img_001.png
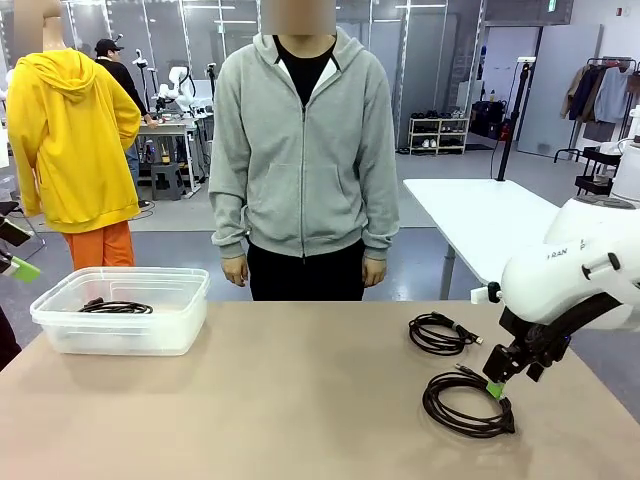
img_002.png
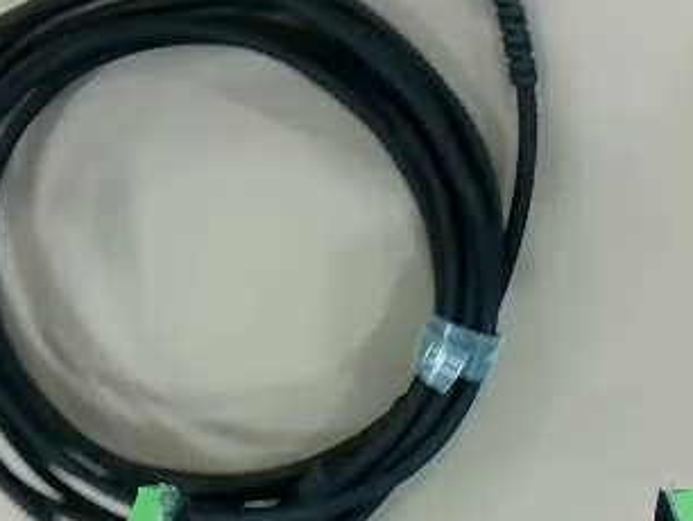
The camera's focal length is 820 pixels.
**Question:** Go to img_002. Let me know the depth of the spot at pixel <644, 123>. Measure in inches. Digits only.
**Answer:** 7.1

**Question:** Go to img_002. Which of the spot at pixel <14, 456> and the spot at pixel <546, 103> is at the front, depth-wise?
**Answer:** spot at pixel <546, 103>

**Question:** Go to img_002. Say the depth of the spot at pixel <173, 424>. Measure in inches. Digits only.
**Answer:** 8.3

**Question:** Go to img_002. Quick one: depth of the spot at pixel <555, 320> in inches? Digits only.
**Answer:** 7.7

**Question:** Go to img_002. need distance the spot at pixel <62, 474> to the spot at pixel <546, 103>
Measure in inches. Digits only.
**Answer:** 6.3

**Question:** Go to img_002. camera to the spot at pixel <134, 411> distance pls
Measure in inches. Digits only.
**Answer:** 8.3

